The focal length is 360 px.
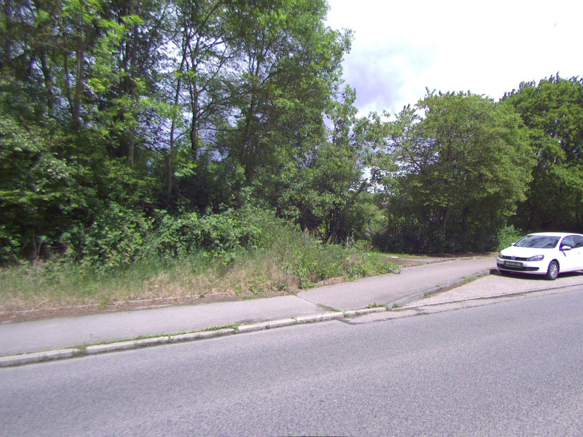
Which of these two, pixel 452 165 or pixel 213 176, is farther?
pixel 452 165

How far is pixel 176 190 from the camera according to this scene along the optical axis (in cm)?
993

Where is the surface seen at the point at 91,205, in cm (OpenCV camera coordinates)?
(-458, -28, 859)

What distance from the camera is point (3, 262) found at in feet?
25.2

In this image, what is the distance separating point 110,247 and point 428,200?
67.8ft

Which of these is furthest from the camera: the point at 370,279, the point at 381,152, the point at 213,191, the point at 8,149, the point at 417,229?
the point at 417,229

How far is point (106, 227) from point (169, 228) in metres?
1.40

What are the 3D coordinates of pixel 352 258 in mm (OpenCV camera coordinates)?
(1827, 1130, 10517)

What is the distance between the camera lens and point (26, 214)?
886cm

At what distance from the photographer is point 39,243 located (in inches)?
324

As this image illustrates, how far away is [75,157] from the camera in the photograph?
30.0 ft

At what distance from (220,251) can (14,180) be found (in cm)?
436

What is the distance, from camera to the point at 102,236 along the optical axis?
8021mm

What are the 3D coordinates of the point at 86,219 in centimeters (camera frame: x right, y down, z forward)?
(-489, 3, 895)

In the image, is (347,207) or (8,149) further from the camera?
(347,207)

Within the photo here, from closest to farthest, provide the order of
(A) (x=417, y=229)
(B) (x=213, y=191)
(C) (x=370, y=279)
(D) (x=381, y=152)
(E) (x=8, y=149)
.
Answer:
(E) (x=8, y=149)
(C) (x=370, y=279)
(B) (x=213, y=191)
(D) (x=381, y=152)
(A) (x=417, y=229)

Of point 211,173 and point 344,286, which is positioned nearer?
point 344,286

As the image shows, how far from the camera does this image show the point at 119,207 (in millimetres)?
8916

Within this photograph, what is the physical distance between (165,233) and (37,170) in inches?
107

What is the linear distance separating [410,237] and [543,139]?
15.7m

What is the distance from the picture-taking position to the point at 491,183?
23098 millimetres

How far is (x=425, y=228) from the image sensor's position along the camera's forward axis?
2582 cm

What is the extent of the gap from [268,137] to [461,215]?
19081 millimetres
